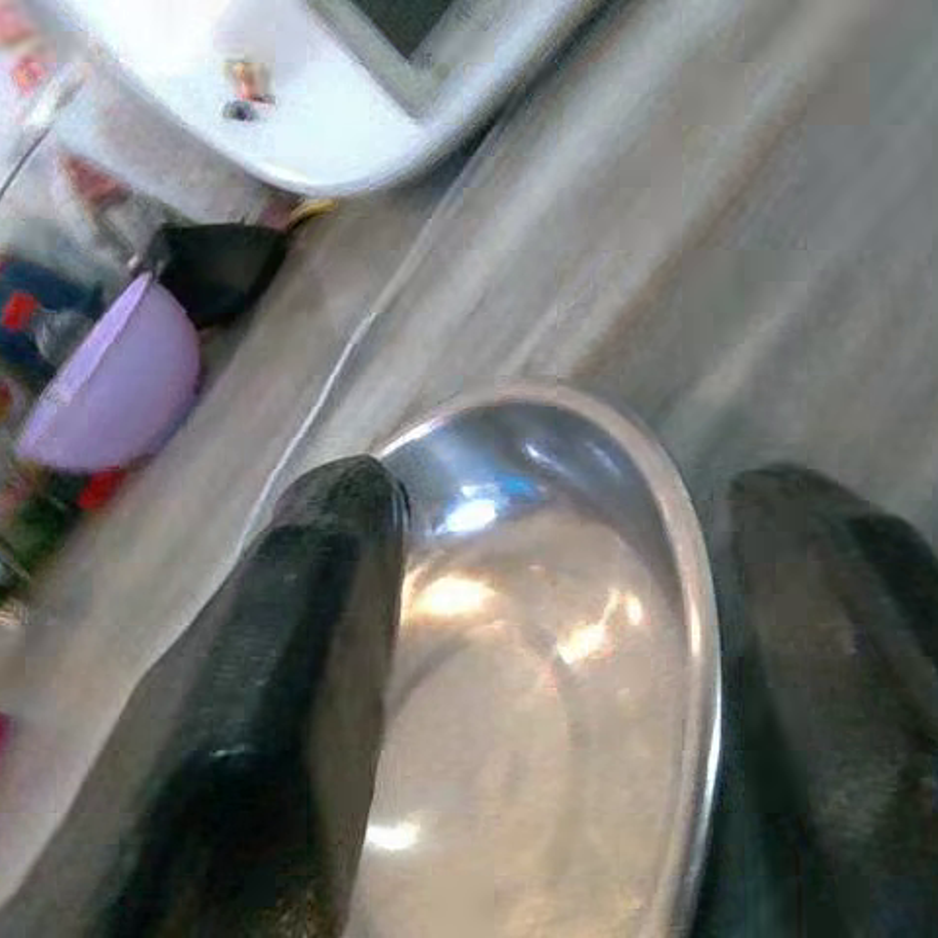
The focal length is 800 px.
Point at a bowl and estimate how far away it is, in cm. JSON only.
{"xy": [120, 395], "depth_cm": 45.5}
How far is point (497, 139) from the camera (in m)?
0.350
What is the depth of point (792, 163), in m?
0.185
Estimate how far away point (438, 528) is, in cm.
18.8
